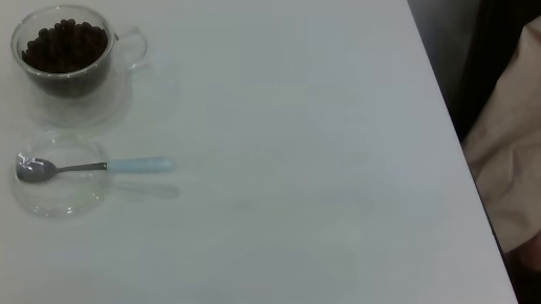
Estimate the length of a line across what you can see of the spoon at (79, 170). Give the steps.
True size ≈ 13.7 cm
Edges: (16, 171), (172, 169)
Apparent size = √((172 − 16)² + (171 − 169)²) = 156 px
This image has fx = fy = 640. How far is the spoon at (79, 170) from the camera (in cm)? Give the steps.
Distance from the camera = focal length × true size ÷ apparent size = 640 × 13.7 ÷ 156 = 56.2 cm
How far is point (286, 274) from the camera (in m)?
0.512
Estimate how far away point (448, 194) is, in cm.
55.0
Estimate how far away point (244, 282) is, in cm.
50.9
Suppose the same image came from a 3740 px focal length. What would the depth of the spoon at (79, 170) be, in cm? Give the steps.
Distance from the camera = focal length × true size ÷ apparent size = 3740 × 13.7 ÷ 156 = 328.4 cm
